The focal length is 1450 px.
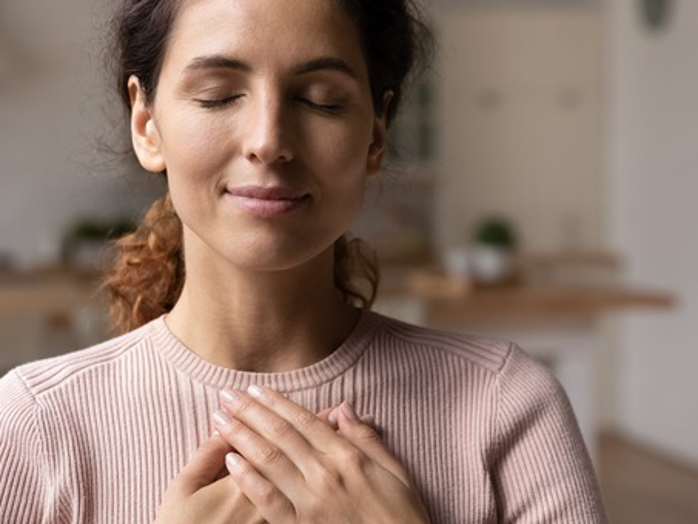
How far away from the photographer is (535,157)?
7395mm

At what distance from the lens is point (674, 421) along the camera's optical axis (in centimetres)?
678

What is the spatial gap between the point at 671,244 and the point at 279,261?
6095 mm

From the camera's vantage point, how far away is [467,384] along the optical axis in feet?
3.34

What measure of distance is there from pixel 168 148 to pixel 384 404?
235 millimetres

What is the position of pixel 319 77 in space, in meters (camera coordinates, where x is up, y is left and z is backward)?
(0.12, 0.02, -0.91)

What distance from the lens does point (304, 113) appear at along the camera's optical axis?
91 cm

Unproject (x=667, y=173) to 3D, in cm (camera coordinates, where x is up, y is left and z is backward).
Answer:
(41, -148, -685)

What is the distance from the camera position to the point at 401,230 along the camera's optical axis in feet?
24.3

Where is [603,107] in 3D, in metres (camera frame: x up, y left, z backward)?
(0.80, -1.31, -7.55)

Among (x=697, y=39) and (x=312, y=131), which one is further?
(x=697, y=39)

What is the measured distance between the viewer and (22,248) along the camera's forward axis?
7.19 m

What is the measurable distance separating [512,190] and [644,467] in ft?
5.31

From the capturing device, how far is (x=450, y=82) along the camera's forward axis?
7.23m

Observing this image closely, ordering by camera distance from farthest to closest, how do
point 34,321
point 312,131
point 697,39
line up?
point 697,39 > point 34,321 > point 312,131

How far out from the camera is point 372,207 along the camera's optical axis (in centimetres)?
124

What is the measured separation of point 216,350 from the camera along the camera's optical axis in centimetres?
100

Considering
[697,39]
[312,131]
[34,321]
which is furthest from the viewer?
[697,39]

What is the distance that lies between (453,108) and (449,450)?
6348 mm

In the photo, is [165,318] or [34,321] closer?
[165,318]

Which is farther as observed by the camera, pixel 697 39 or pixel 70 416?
pixel 697 39

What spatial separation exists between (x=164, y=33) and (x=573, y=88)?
6682 millimetres

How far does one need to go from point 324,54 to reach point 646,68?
6.36 meters
